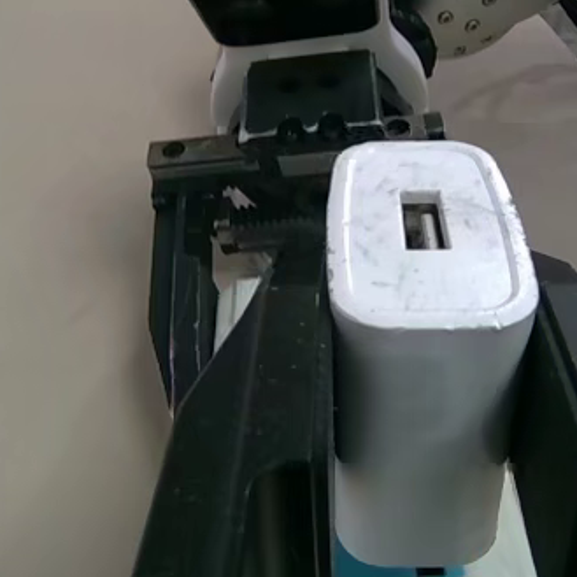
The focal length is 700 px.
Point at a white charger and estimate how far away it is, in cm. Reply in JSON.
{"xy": [421, 318], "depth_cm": 7.2}
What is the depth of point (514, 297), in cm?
7.4
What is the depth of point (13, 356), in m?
0.20
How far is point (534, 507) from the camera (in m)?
0.08
